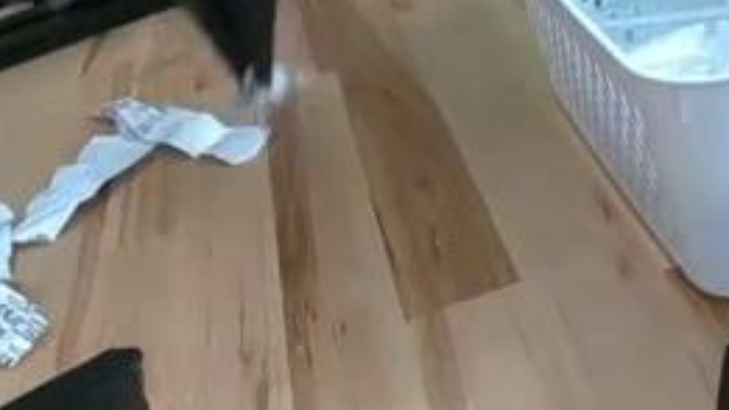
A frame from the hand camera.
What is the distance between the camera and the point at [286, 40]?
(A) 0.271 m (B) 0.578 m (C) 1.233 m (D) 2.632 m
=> B
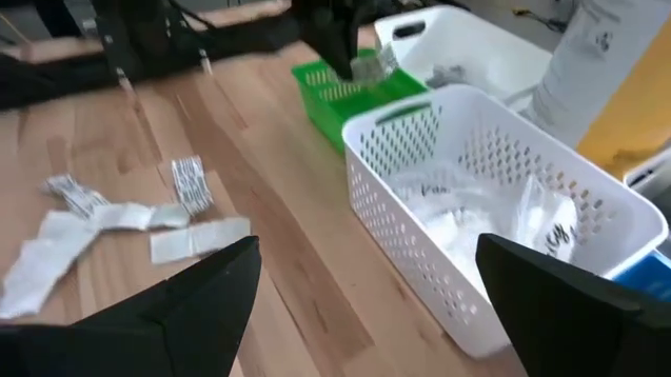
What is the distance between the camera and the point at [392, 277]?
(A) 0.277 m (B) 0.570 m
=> A
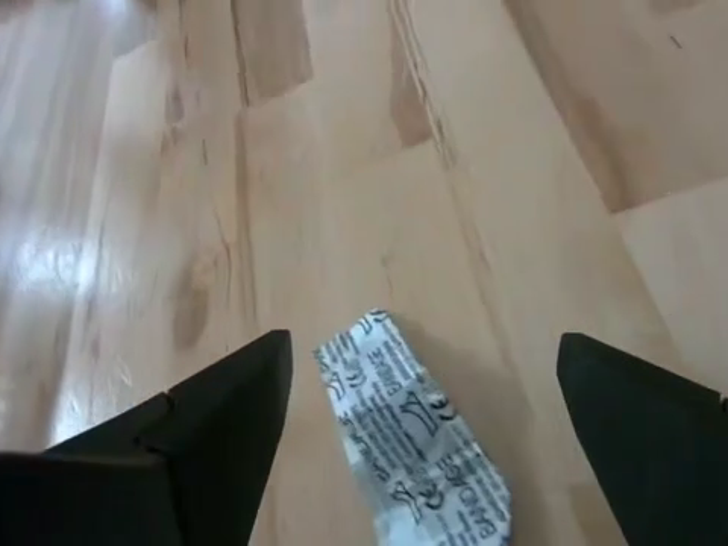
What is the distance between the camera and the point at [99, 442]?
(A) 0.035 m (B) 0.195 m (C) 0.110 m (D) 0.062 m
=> D
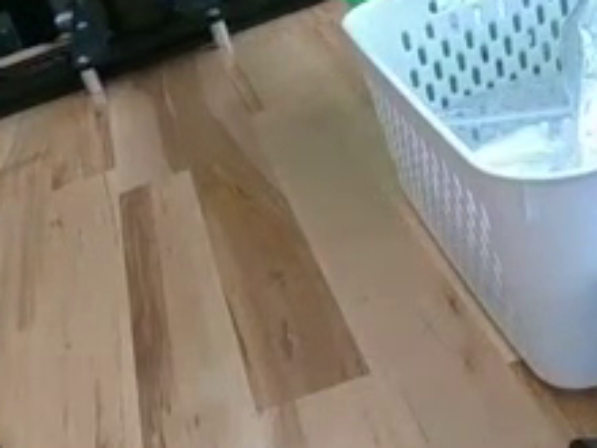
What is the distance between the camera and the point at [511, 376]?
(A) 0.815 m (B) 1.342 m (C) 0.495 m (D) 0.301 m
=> D
